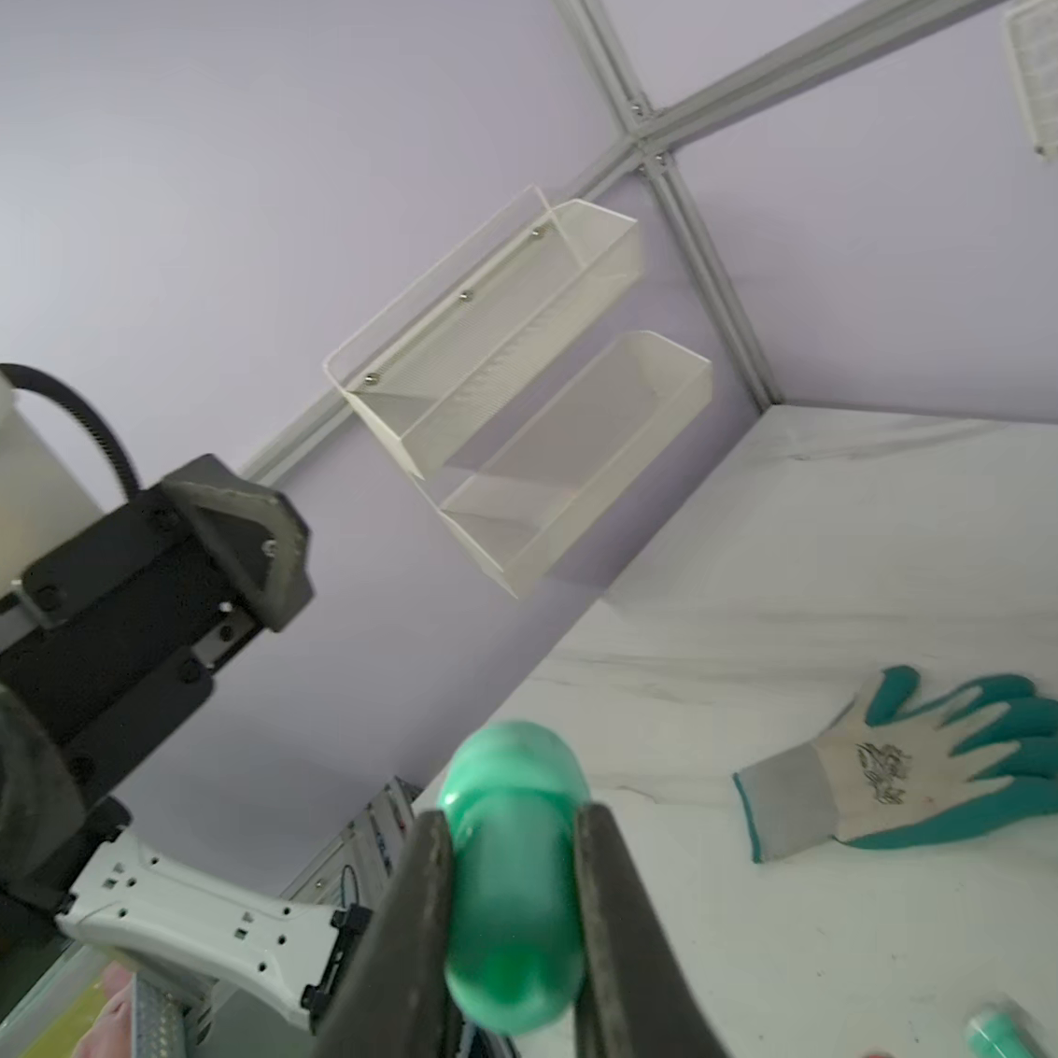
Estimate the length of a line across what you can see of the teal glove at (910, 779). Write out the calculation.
True size ≈ 12.3 cm
Edges: (898, 667), (917, 844)
Apparent size = √((917 − 898)² + (844 − 667)²) = 178 px
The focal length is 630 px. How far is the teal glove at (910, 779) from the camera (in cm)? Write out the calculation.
Depth = focal length × true size ÷ apparent size = 630 × 12.3 ÷ 178 = 43.5 cm
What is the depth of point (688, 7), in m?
0.64
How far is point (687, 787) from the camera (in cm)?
55.9
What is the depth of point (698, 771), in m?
0.56
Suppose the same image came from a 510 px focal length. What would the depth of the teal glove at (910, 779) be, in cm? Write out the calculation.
Depth = focal length × true size ÷ apparent size = 510 × 12.3 ÷ 178 = 35.2 cm
